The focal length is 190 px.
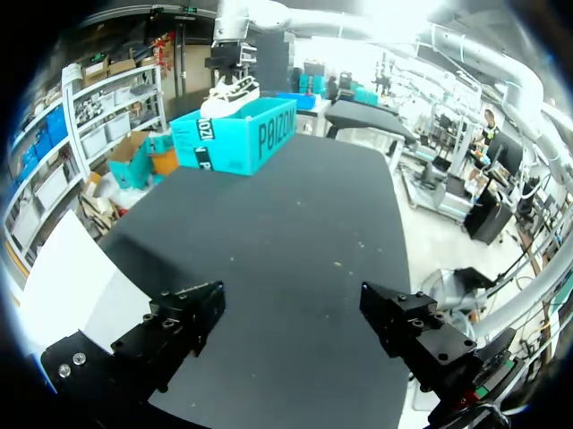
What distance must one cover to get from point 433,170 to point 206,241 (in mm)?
2452

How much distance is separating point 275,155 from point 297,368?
1.891 ft

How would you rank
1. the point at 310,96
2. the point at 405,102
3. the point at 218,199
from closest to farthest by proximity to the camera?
the point at 218,199, the point at 310,96, the point at 405,102

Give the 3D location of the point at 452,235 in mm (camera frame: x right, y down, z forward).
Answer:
(1614, 143, 1438)

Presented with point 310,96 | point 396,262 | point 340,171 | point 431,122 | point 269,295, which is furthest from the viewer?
point 431,122

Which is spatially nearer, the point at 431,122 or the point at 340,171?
the point at 340,171

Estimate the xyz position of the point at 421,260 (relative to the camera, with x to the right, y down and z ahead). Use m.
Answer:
(0.982, 0.304, 1.215)

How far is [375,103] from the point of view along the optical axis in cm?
217.7

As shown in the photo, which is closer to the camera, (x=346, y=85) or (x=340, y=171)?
(x=340, y=171)

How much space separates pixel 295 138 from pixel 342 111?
961 millimetres

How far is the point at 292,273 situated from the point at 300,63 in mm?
2156

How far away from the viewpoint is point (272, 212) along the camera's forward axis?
39.4 cm

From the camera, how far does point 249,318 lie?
23.5 cm

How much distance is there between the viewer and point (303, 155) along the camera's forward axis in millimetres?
600

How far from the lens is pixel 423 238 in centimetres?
138.7

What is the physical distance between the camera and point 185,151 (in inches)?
18.85

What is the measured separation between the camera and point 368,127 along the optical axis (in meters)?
1.15

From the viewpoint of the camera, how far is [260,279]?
28.2 centimetres

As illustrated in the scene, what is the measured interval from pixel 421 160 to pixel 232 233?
11.258 feet

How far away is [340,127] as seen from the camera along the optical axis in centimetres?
121.9

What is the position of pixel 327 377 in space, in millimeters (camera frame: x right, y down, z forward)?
(41, 201, 179)

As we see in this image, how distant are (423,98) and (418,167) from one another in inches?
47.65

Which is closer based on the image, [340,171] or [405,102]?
[340,171]
